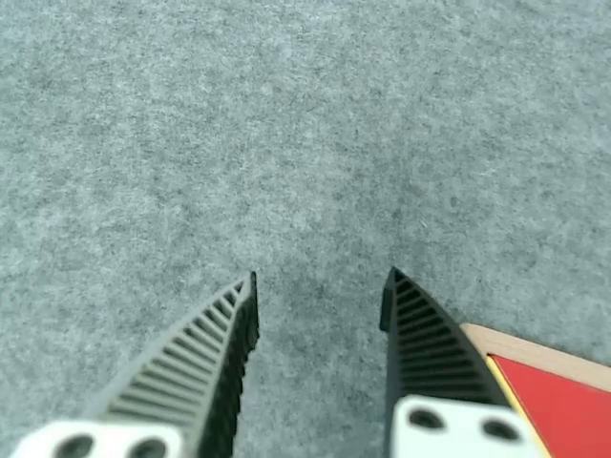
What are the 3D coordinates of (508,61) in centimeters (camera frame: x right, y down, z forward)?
(10.2, -7.9, 20.9)

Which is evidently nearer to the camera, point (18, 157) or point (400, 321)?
point (400, 321)

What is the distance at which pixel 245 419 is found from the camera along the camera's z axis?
0.155 m

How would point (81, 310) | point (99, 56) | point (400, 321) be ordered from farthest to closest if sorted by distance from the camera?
1. point (99, 56)
2. point (81, 310)
3. point (400, 321)

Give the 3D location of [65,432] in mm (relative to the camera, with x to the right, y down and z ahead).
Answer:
(-38, 34, 72)

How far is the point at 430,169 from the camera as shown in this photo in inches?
7.40

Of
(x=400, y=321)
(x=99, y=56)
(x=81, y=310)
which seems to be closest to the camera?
(x=400, y=321)

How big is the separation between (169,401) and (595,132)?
21.5cm

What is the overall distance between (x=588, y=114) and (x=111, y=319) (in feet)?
0.739

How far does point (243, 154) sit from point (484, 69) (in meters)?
0.122

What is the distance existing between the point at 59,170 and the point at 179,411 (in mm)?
128

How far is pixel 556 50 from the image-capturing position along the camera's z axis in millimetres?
213

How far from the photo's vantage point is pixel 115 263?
162mm

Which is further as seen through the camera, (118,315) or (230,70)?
(230,70)

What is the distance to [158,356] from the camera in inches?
3.68

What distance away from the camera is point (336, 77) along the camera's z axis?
19.8cm

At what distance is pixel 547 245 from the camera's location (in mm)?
182

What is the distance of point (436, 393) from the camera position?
0.087 m

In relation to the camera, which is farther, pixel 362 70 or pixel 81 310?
pixel 362 70

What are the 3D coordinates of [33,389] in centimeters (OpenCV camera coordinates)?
(-8.9, 5.6, 14.8)

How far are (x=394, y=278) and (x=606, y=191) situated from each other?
129 millimetres

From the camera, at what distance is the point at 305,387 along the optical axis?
0.159 meters

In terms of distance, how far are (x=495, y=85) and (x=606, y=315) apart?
0.111 metres
